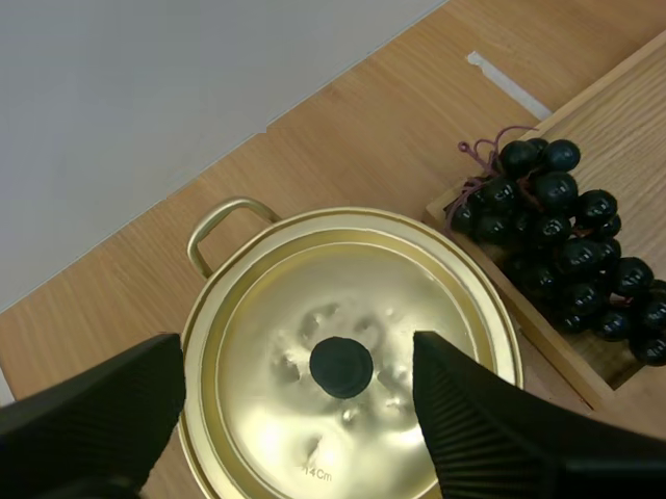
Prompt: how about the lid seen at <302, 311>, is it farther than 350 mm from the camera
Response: Nope

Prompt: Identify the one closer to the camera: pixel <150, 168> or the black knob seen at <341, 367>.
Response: The black knob seen at <341, 367>

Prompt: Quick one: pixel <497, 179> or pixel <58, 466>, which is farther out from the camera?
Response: Pixel <497, 179>

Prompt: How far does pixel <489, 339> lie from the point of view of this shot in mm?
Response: 196 mm

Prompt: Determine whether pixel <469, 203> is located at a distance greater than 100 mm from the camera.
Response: Yep

